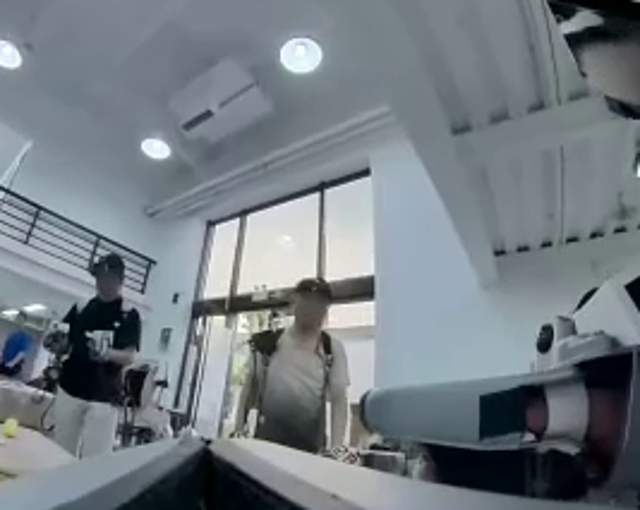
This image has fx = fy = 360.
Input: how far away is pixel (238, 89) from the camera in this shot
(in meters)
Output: 5.056 meters, roughly.
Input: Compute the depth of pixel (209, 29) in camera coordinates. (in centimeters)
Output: 450.1 centimeters.
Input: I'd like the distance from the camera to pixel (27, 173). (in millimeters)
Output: Roughly 5031 millimeters from the viewpoint.
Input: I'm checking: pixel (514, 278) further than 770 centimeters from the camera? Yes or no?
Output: no
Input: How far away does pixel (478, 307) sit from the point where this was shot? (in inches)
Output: Roughly 148.6 inches from the viewpoint.
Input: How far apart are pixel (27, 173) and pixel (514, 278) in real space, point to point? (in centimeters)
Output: ~747.9 centimeters
